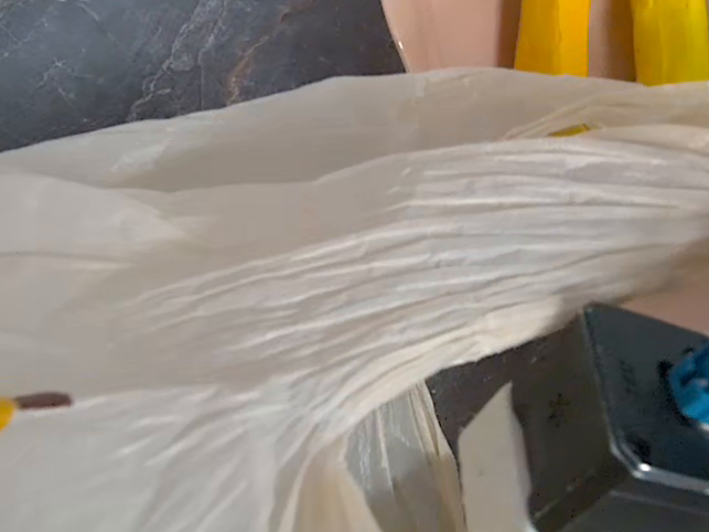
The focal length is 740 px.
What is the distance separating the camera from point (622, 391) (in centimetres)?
11.4

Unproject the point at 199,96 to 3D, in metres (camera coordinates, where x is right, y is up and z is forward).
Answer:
(-0.067, 0.068, 0.325)

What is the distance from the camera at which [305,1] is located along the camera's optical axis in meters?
0.351

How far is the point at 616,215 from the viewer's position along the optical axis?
0.133 m

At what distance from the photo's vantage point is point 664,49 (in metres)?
0.347

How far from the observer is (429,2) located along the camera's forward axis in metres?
0.315

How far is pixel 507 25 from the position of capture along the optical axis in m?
0.353

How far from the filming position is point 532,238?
0.425 feet

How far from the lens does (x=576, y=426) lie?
4.48 inches

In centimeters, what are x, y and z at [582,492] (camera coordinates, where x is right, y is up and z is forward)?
(3.4, -3.2, 11.0)

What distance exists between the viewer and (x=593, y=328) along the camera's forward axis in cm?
11.8
